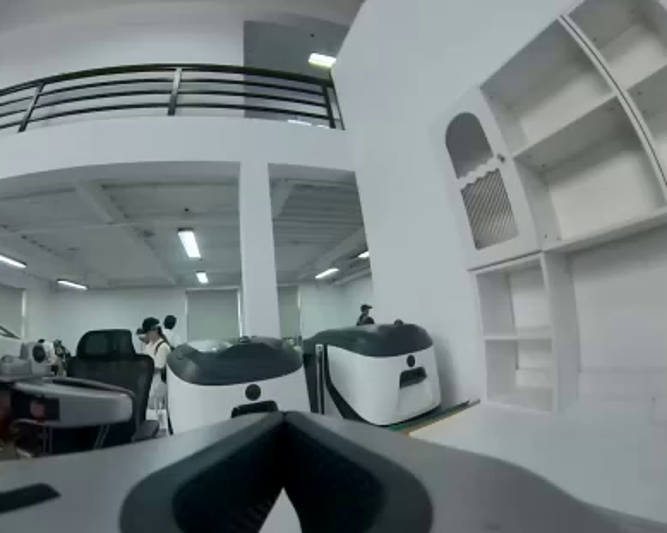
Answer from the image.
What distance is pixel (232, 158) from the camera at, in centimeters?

~180.3 cm

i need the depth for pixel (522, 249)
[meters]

~0.777 m

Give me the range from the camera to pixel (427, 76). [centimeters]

~137.0 cm

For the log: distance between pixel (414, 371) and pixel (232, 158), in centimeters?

~185.5 cm

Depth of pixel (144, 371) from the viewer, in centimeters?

~103.5 cm

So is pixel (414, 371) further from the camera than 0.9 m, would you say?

yep

